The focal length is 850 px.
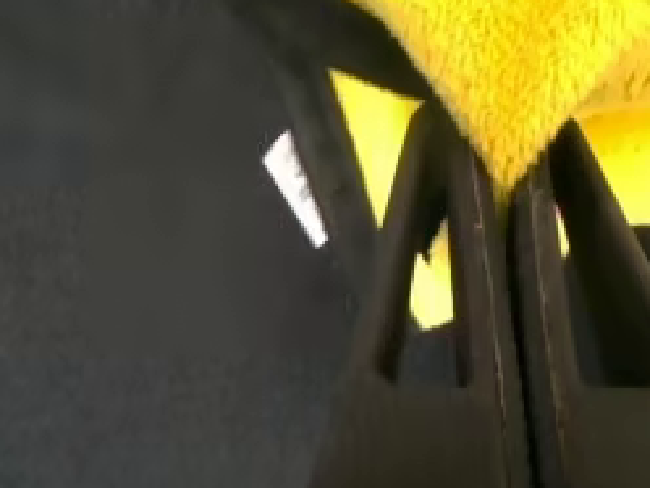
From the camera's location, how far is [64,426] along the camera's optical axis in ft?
0.662

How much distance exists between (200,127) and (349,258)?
4.3 cm

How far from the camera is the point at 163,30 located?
169 millimetres

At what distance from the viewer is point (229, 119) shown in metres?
0.177

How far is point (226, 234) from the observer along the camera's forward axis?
0.612 feet

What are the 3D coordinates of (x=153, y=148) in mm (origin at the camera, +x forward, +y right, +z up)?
(178, -35, 20)

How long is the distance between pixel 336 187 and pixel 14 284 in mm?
71

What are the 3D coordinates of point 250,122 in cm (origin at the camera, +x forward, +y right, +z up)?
(17.7, -1.5, 2.6)

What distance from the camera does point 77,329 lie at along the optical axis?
19.3cm

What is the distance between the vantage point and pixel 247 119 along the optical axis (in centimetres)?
17.7

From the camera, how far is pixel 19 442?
20.2 centimetres

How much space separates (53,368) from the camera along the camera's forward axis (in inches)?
7.72

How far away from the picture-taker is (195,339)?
196 mm

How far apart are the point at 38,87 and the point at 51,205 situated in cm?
2.5

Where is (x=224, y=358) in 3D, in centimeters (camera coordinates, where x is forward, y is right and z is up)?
(19.8, -2.2, -2.5)
